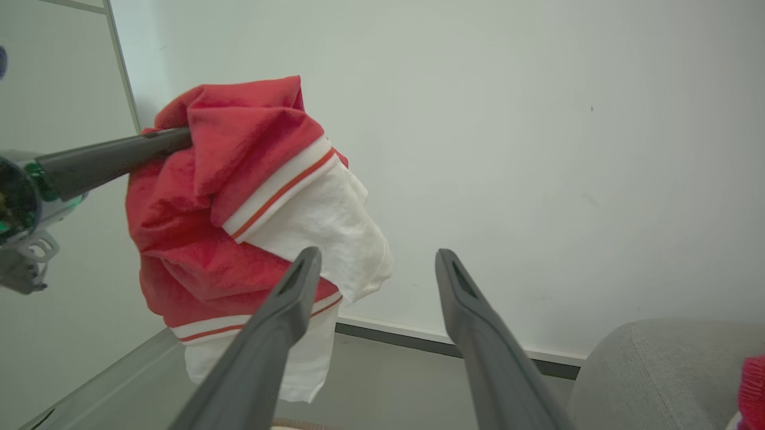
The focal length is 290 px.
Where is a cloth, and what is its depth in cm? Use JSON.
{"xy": [253, 196], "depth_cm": 16.8}
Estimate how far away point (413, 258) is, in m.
0.716
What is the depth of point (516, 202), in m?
0.585
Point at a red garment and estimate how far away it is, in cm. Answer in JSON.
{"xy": [211, 276], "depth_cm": 17.4}
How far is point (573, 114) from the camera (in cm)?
49.8
